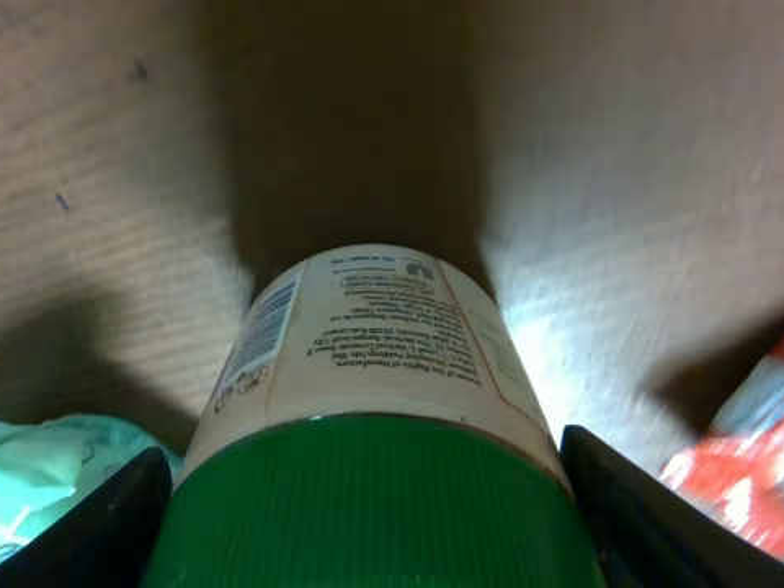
If a laser pointer held at the barcode put its dot on the pale teal packet near (x=5, y=476), in which direction across the image was it shining, left or right? Answer: Left.
If this photo were rotated 90 degrees counterclockwise, would the barcode end up below or above the pale teal packet near (x=5, y=476)? Answer: Above.
